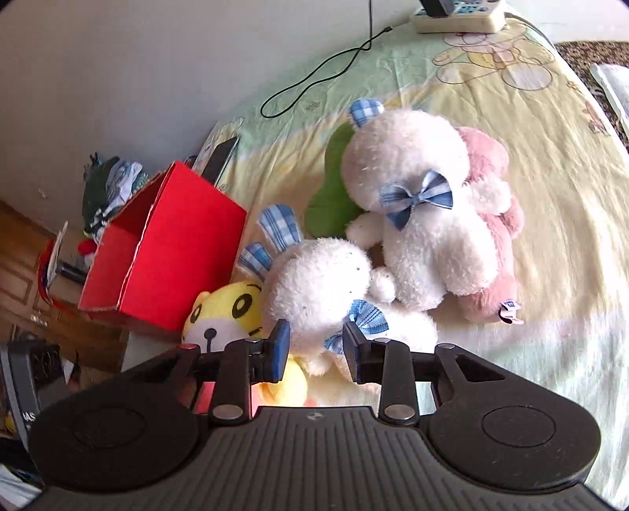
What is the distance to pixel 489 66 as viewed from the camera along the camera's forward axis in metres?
0.247

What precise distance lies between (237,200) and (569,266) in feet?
1.374

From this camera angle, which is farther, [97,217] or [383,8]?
[97,217]

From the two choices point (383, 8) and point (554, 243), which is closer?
point (554, 243)

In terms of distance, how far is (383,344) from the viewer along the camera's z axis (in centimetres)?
9.7

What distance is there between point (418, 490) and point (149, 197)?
1.444ft

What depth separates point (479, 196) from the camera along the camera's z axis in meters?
0.145

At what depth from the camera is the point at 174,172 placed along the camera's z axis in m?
0.294

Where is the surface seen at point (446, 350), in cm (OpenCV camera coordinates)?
(4.1, 3.0, 8.4)

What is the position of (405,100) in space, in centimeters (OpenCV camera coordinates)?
(10.6, -18.7, 30.7)

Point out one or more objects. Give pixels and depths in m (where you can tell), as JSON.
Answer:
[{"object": "bed sheet", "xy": [550, 165], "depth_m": 0.173}, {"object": "pink plush", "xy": [499, 242]}, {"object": "white bear plush", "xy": [417, 204]}, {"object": "tiger", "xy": [227, 315]}]

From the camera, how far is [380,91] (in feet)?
1.125

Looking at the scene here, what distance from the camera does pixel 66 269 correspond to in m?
0.845

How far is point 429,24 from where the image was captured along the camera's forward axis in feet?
1.128

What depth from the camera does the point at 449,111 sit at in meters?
0.259

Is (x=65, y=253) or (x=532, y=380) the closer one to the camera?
(x=532, y=380)

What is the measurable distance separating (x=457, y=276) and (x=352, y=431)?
11.0 cm

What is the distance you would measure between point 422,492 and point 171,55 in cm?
80.6
